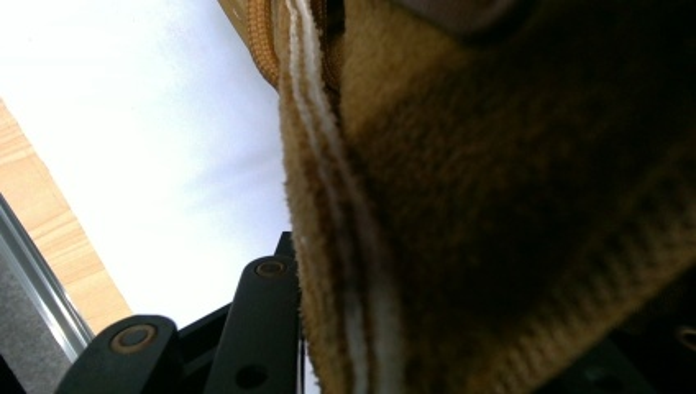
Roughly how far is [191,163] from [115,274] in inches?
3.02

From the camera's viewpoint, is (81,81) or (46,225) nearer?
(81,81)

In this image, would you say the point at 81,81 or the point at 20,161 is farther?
the point at 20,161

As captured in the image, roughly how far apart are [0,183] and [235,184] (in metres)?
0.135

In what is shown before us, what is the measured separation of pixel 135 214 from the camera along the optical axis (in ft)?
0.592

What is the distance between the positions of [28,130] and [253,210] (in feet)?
0.379

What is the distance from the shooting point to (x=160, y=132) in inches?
6.72

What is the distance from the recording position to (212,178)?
17.6 centimetres

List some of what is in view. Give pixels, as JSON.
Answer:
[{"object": "padded collar wall", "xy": [458, 204]}]

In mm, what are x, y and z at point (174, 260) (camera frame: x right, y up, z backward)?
(-91, -33, -187)

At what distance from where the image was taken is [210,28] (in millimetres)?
160

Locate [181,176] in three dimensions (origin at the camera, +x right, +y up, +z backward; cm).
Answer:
(-8.2, 1.0, -17.6)

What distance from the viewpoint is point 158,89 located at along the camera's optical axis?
166 millimetres

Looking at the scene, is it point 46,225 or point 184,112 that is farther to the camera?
point 46,225

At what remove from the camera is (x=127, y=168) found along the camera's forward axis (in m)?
0.175

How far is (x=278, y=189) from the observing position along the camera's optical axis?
177 mm

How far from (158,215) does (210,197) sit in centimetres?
2.9

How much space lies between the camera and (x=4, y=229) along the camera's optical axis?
0.652ft
